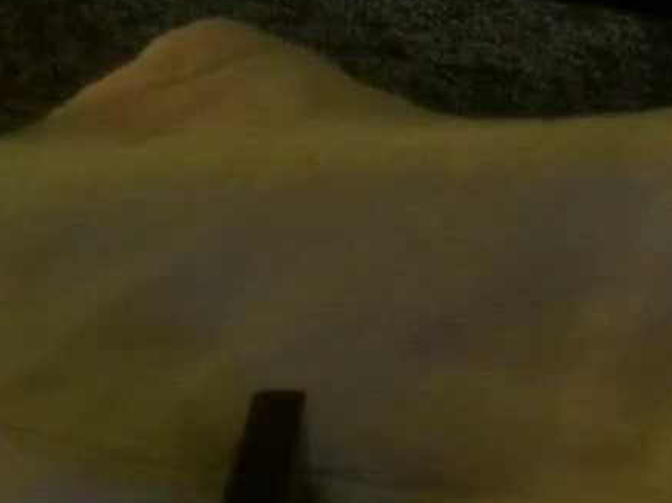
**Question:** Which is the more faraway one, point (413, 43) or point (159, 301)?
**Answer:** Farther: point (413, 43)

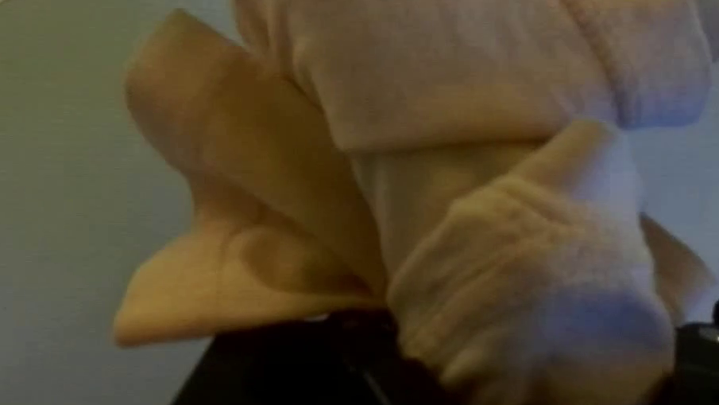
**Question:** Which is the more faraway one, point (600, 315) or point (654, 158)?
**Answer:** Farther: point (654, 158)

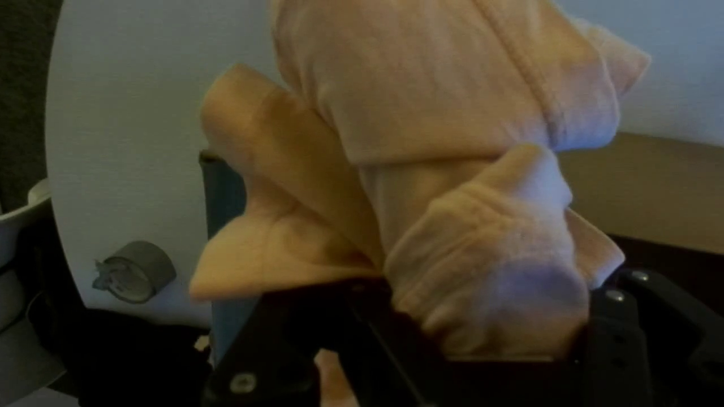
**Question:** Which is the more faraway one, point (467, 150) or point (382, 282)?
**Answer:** Farther: point (382, 282)

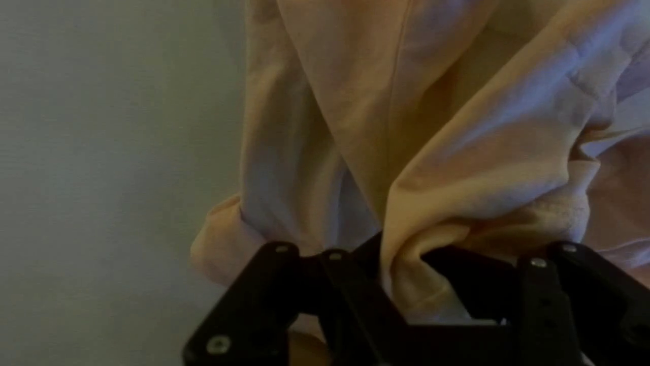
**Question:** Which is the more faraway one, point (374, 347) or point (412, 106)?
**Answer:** Farther: point (412, 106)

